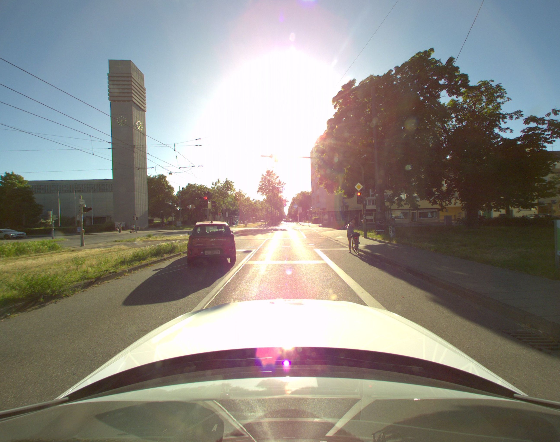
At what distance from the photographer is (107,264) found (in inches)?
283

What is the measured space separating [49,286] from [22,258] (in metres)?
8.33

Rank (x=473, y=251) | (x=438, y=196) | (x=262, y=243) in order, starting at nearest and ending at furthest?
1. (x=473, y=251)
2. (x=262, y=243)
3. (x=438, y=196)

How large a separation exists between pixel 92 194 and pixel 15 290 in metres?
78.9

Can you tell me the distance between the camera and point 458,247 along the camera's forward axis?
850cm

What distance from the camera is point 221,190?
49.8 m

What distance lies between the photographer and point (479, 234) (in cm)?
1394

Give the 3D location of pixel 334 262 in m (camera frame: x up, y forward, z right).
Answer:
(-1.49, 7.38, 1.78)

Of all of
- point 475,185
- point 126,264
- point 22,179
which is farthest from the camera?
point 22,179

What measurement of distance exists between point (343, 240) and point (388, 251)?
5749 mm

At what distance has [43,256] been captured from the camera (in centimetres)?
964

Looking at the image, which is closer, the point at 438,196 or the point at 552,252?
the point at 552,252

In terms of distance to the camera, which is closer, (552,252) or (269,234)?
(552,252)

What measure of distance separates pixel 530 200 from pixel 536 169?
652 centimetres

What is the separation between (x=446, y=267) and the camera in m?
5.74

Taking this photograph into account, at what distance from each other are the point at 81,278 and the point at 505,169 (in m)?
22.6

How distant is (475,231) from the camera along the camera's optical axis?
15.6m

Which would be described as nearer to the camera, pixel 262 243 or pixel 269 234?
pixel 262 243

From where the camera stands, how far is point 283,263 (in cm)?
736

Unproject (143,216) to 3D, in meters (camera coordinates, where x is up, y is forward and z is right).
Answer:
(0.84, 52.81, -35.43)

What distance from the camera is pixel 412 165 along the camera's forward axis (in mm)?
14212

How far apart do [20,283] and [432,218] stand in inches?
2252

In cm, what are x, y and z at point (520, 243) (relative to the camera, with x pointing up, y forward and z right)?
(-100, 880, 993)
